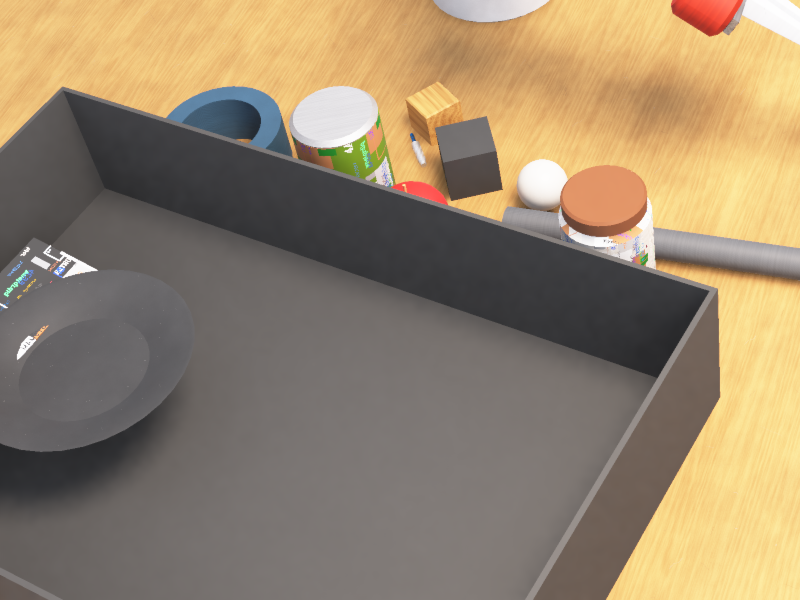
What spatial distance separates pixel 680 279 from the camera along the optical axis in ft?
3.467

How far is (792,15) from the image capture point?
1.174m

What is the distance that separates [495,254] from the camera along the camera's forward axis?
1.148 meters

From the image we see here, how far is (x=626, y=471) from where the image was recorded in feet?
3.253

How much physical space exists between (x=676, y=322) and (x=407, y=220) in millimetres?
223

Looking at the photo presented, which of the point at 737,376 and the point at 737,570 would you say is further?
the point at 737,376

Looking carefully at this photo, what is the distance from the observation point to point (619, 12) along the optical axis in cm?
144.9

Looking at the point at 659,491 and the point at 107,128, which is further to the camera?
the point at 107,128

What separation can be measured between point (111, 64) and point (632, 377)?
660 mm

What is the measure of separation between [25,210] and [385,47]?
38.1 cm

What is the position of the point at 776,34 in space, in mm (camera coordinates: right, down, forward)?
(340, -240, 1391)

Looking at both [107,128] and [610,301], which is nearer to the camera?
[610,301]

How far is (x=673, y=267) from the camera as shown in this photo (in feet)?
4.021

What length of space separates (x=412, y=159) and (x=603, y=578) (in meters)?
0.478

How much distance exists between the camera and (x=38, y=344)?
1196 mm

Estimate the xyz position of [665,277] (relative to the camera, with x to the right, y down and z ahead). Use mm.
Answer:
(183, -15, 1060)

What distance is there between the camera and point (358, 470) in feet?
3.740
